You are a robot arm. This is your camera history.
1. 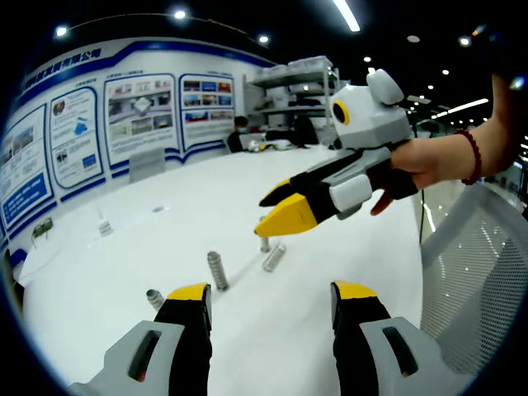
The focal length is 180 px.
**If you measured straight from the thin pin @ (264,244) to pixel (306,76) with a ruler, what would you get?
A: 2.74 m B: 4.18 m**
A

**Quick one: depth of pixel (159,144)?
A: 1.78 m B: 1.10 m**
A

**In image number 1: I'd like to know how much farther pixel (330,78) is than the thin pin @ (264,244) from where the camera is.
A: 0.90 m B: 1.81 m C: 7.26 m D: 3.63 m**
B

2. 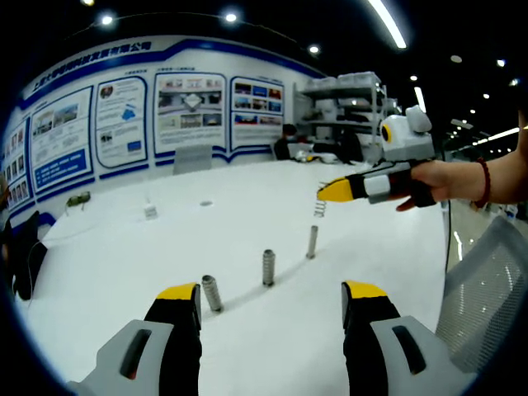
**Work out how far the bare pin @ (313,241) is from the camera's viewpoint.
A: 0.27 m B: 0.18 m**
A

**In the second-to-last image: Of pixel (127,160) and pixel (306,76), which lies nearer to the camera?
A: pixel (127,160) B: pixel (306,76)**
A

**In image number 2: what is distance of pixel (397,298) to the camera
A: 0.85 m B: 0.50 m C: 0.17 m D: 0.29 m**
C

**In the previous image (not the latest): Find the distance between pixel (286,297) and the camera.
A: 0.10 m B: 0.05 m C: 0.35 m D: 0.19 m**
D

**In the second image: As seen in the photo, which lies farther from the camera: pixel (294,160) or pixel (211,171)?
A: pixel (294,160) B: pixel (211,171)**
A

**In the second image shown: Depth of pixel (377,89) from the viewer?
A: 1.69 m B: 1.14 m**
A

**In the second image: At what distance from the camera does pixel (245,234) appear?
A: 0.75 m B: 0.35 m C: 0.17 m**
B

